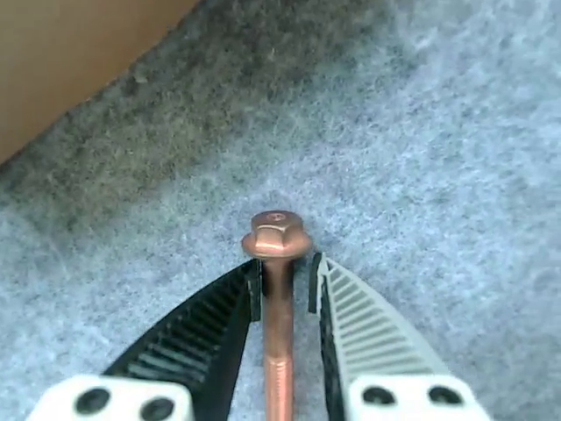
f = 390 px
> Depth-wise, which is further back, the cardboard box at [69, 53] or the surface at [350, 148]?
surface at [350, 148]
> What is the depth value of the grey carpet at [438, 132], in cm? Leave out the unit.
11.1
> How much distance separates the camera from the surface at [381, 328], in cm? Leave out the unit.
9.2
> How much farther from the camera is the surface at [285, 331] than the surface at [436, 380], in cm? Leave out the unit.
4.9
